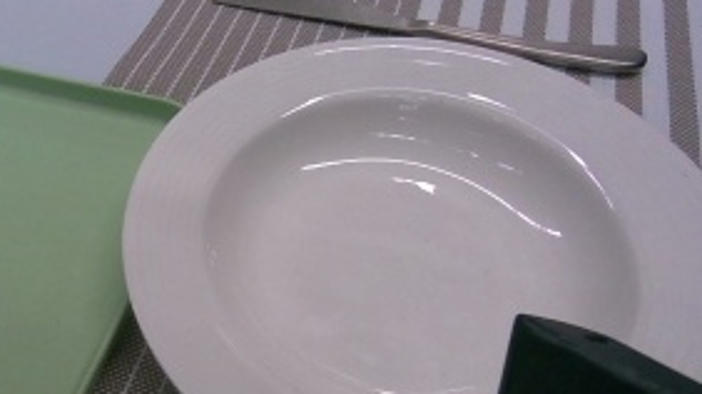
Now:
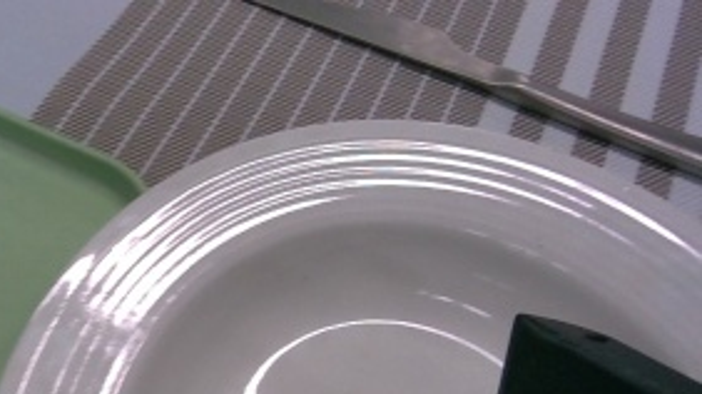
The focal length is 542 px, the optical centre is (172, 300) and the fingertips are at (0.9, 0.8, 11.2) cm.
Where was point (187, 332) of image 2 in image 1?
[232, 183]
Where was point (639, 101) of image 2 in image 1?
[513, 26]
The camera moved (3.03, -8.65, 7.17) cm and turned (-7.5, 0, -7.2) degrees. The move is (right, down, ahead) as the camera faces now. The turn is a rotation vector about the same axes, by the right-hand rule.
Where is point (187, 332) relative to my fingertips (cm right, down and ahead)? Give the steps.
Same point in image 1: (232, 183)
Lens distortion: small
Without the rotation = (232, 183) rotated by (7.5, 0, 7.2) degrees = (254, 115)
Parallax in y = 115 - 332 = -217 px
Pixels from centre = 115 - 300 = -185 px
Depth = (focal length · move down - pixels from centre · move ahead) / parallax = (542 · (-8.65) - (-185) · 7.17) / (-217) = (-4688.3 - (-1326.45)) / (-217) = -3361.85 / (-217) = 15.5 cm
Right of the camera = (x - centre x) · depth / focal length = (187 - 172) · 15.5 / 542 = 0.4 cm
Down from the camera = (y - centre y) · depth / focal length = (332 - 300) · 15.5 / 542 = 0.9 cm
From the fingertips = (right, down, depth) - fingertips = (0.4, 0.9, 15.5) - (0.9, 0.8, 11.2) = (-0.5, 0.1, 4.3) cm
Would the fingertips close on that exact spot? no
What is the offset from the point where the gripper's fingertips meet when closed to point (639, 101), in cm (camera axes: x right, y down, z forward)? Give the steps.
Same point in image 1: (513, 26)
Lens distortion: small
Without the rotation = (513, 26) rotated by (7.5, 0, 7.2) degrees = (577, -20)
Parallax in y = -20 - 101 = -121 px
Pixels from centre = -20 - 300 = -320 px
Depth = (focal length · move down - pixels from centre · move ahead) / parallax = (542 · (-8.65) - (-320) · 7.17) / (-121) = (-4688.3 - (-2294.4)) / (-121) = -2393.9 / (-121) = 19.8 cm
Right of the camera = (x - centre x) · depth / focal length = (639 - 172) · 19.8 / 542 = 17.1 cm
Down from the camera = (y - centre y) · depth / focal length = (101 - 300) · 19.8 / 542 = -7.3 cm
From the fingertips = (right, down, depth) - fingertips = (17.1, -7.3, 19.8) - (0.9, 0.8, 11.2) = (16.2, -8.1, 8.6) cm
Would the fingertips close on that exact spot? no
